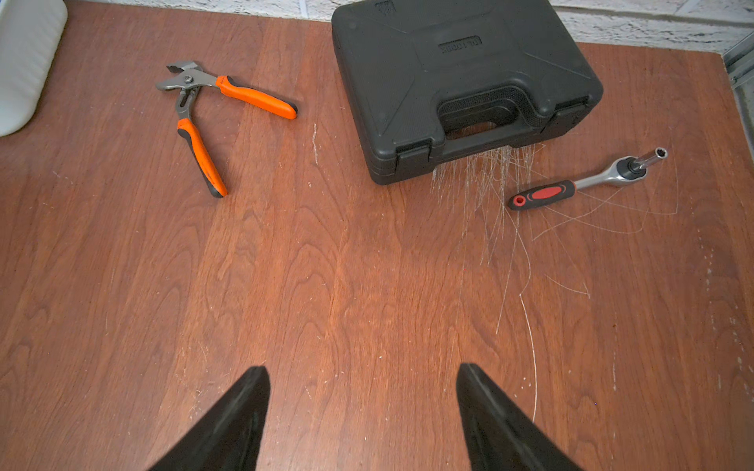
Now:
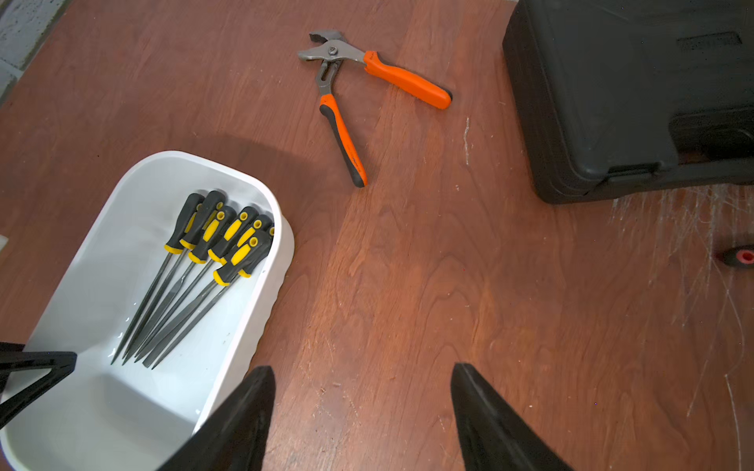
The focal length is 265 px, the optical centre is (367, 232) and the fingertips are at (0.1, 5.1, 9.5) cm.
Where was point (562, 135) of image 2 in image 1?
[364, 127]
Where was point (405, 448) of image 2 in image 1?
[278, 423]
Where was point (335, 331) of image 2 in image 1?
[208, 333]
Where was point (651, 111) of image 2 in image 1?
[422, 100]
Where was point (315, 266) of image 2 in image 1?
[185, 278]
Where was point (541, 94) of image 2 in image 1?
[352, 97]
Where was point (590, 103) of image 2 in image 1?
[379, 99]
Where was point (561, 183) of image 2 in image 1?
[373, 166]
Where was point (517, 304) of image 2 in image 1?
[365, 273]
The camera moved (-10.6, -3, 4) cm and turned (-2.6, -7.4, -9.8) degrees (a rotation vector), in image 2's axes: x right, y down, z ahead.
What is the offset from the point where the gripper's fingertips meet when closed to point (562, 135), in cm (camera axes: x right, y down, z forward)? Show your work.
Same point in image 1: (364, 127)
Lens distortion: small
Without the rotation = (364, 127) rotated by (2.6, 7.4, 9.8) degrees = (418, 116)
Disparity in x = 418 - 562 = -144 px
Pixels from centre = 418 - 367 = 51 px
Depth = (focal length × move right - pixels from centre × move ahead) / disparity = (265 × (-10.6) - 51 × 4) / (-144) = (-2809 - 204) / (-144) = -3013 / (-144) = 20.9 cm
Right of the camera ≈ 15.5 cm
Down from the camera ≈ -7.2 cm
From the fingertips = (right, down, depth) - fingertips = (15.5, -7.2, 20.9) - (0.1, 5.1, 9.5) = (15.4, -12.3, 11.4) cm
Is that point where the fingertips would close? no
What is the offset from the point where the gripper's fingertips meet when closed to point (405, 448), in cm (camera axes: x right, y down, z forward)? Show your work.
Same point in image 1: (278, 423)
Lens distortion: small
Without the rotation = (278, 423) rotated by (2.6, 7.4, 9.8) degrees = (289, 385)
Disparity in x = 289 - 405 = -116 px
Pixels from centre = 289 - 367 = -78 px
Depth = (focal length × move right - pixels from centre × move ahead) / disparity = (265 × (-10.6) - (-78) × 4) / (-116) = (-2809 - (-312)) / (-116) = -2497 / (-116) = 21.5 cm
Right of the camera ≈ 3.2 cm
Down from the camera ≈ 16.3 cm
From the fingertips = (right, down, depth) - fingertips = (3.2, 16.3, 21.5) - (0.1, 5.1, 9.5) = (3.1, 11.2, 12.0) cm
Is that point where the fingertips would close? no
